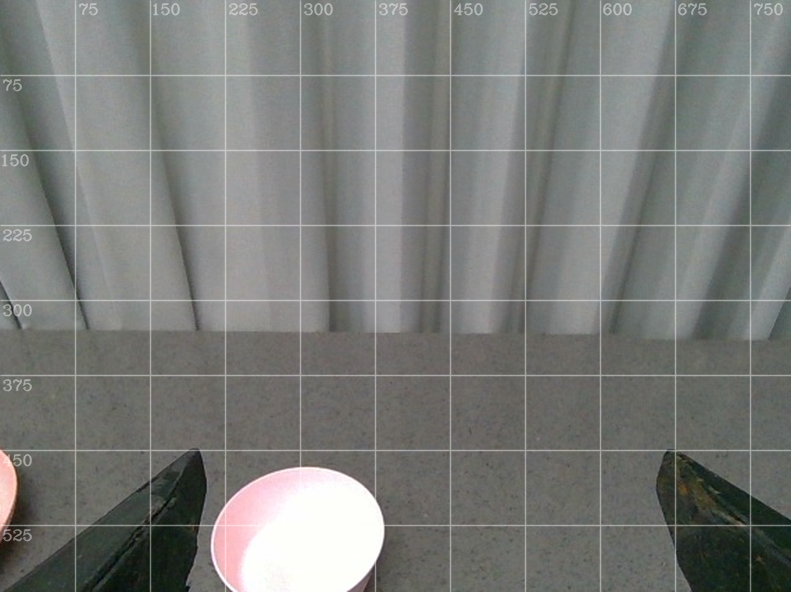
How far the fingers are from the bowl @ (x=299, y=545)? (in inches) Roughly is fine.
15
